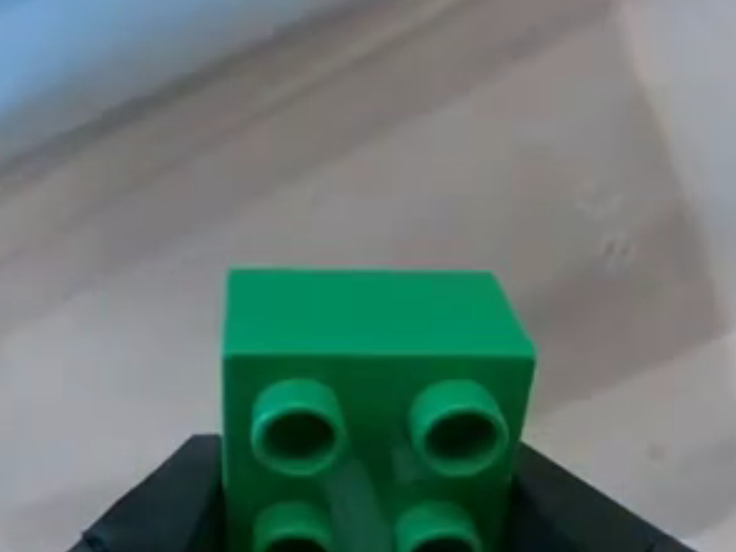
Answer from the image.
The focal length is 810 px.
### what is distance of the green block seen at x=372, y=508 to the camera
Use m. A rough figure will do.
0.09 meters

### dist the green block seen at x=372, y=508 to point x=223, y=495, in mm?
16 millimeters

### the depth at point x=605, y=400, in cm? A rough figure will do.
15 centimeters

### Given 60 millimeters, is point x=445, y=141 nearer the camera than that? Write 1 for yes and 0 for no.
0

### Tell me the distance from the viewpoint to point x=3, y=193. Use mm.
146 millimeters

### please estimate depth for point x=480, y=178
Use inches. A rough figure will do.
6 inches

